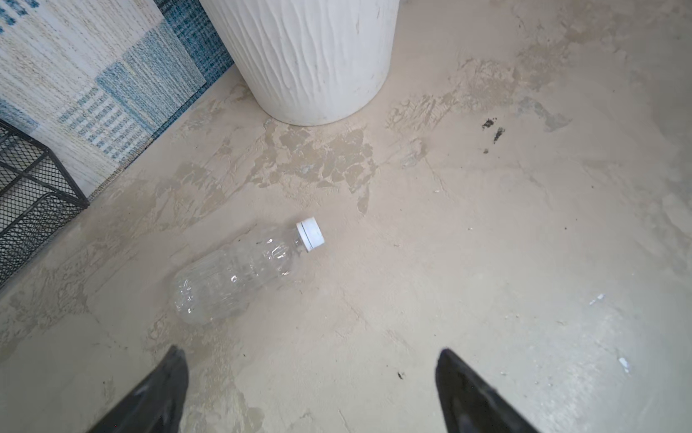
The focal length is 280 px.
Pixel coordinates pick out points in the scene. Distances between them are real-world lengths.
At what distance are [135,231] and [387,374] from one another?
14.10 inches

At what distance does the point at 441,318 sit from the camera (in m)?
0.292

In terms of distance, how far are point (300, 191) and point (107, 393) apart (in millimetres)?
305

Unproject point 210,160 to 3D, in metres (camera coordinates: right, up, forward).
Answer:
(-0.200, 0.077, 0.386)

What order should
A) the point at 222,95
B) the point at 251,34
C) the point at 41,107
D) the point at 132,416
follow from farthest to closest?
the point at 222,95, the point at 41,107, the point at 251,34, the point at 132,416

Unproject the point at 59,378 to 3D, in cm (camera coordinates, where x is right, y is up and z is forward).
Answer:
(-33.8, -18.0, 30.0)

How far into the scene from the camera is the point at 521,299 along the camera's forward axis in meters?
0.294

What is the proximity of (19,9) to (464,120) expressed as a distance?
0.519 meters

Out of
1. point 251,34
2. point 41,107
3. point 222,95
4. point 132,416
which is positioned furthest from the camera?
point 222,95

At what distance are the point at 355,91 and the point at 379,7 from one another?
3.70 inches

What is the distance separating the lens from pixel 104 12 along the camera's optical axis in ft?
0.999

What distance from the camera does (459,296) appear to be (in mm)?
298

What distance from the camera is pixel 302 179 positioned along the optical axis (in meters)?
0.360

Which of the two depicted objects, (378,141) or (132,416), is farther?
(378,141)

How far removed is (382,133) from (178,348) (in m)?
0.344

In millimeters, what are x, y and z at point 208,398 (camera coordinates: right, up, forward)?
(-143, -175, 283)

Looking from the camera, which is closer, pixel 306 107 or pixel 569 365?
pixel 569 365

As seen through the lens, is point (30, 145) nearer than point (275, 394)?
No

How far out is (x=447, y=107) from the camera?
0.378 metres

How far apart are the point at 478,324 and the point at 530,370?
0.050m

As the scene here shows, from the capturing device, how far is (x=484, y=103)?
1.228 ft

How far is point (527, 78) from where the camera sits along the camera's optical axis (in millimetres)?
381

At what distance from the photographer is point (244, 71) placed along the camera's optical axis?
0.336 metres
